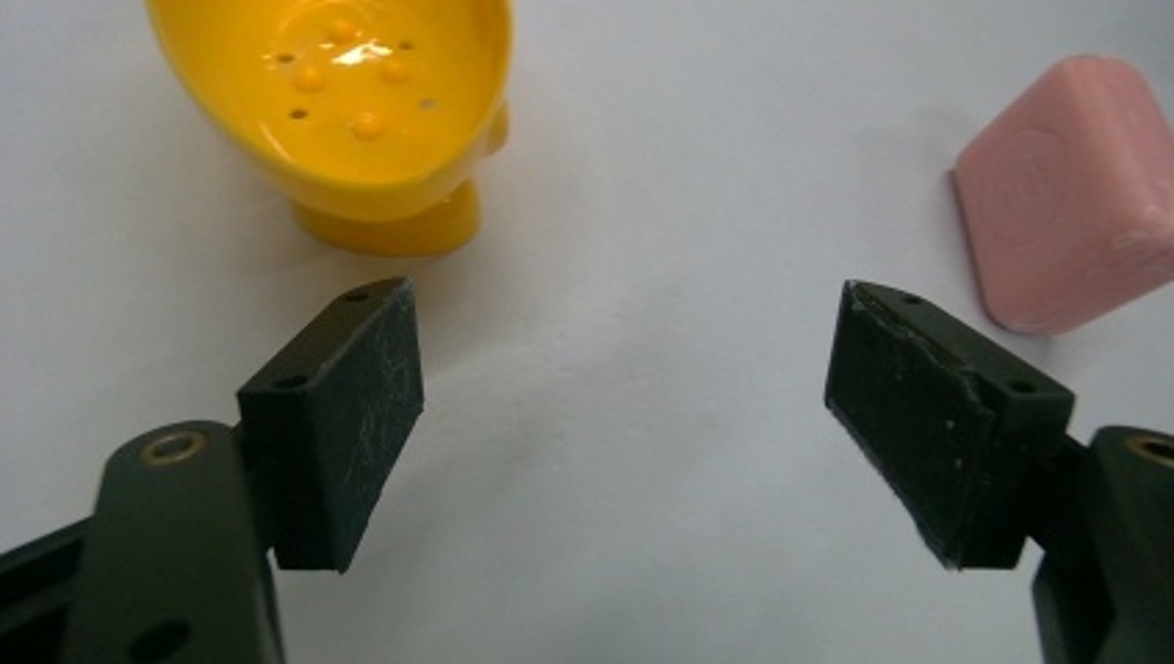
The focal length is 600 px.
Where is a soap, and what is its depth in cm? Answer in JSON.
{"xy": [1070, 195], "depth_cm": 17.1}
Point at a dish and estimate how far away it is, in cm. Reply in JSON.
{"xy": [361, 95], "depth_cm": 15.6}
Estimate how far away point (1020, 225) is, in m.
0.186
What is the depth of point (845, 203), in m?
0.209
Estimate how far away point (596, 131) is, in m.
0.201
